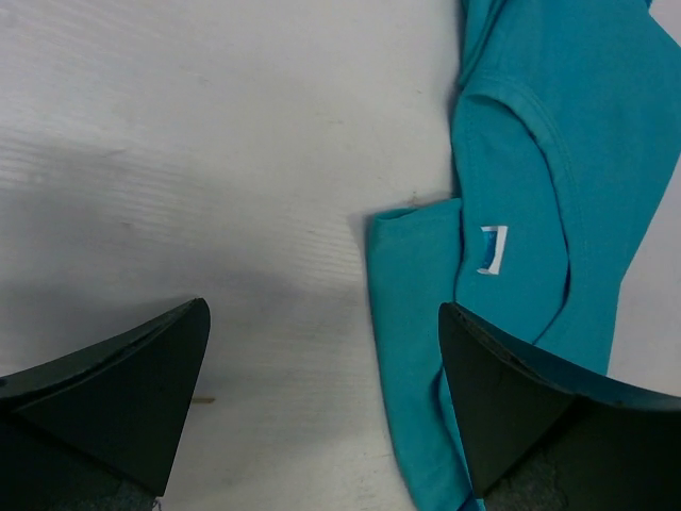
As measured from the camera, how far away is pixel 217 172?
15.2 cm

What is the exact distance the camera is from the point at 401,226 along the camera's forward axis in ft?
0.624

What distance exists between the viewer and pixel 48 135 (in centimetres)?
12.3

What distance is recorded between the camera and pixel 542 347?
250 millimetres

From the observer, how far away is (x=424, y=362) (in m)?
0.209

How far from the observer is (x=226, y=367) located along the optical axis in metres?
0.161

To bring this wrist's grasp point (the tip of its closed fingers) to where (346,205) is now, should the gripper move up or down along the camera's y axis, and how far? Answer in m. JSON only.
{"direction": "up", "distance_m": 0.041}

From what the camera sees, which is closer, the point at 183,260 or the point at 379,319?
the point at 183,260

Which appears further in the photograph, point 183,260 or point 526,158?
point 526,158

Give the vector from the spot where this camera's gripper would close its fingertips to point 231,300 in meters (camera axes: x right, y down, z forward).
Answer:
(-0.036, -0.002, 0.010)

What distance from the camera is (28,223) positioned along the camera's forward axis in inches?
4.81

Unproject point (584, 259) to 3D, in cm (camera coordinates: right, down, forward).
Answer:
(15.1, -0.1, 25.4)

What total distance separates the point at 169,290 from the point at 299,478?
0.338ft

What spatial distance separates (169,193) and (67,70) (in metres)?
0.045

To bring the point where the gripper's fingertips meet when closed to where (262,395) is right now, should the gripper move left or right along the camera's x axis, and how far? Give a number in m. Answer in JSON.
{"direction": "left", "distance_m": 0.026}

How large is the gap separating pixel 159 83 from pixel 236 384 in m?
0.112

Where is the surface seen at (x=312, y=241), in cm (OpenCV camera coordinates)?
(-1.1, -0.8, 17.6)

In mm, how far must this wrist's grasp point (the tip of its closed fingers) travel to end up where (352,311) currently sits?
44

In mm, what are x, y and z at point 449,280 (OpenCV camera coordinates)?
(56, 10, 211)

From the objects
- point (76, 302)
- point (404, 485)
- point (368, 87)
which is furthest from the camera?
point (404, 485)

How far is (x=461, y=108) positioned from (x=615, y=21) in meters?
0.119

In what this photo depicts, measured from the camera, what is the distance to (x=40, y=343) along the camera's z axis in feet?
0.416

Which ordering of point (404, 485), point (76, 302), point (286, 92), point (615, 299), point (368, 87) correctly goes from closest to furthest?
point (76, 302) → point (286, 92) → point (368, 87) → point (404, 485) → point (615, 299)

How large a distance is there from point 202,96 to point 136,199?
0.043m

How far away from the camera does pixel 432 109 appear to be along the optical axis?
20.6 centimetres

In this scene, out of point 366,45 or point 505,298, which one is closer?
point 366,45

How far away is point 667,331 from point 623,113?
0.270 metres
